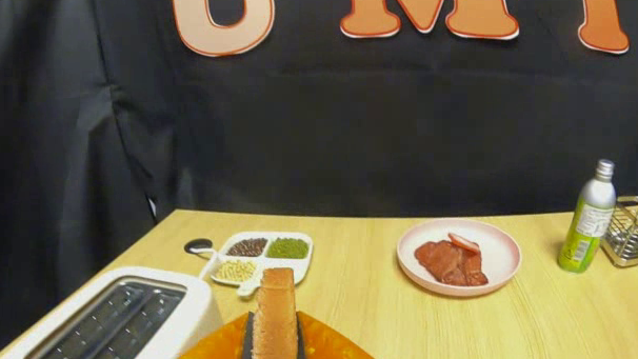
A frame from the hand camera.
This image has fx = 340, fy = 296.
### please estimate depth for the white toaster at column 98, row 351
173 millimetres

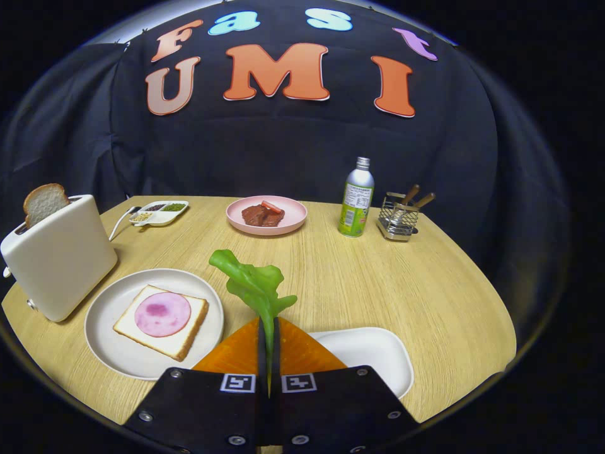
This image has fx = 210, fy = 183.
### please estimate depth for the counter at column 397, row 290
321 millimetres

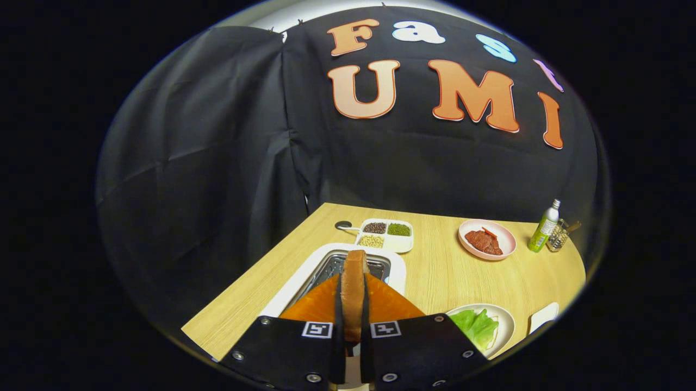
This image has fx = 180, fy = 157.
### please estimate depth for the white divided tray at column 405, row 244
451 millimetres

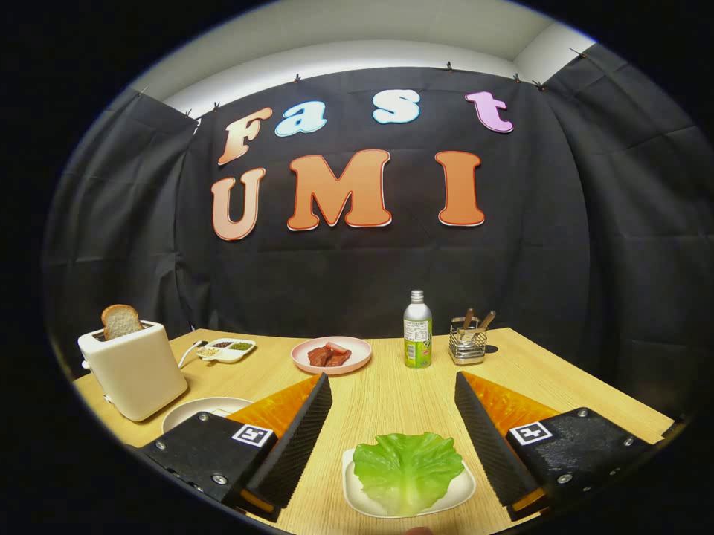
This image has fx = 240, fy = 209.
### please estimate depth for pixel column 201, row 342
649 millimetres

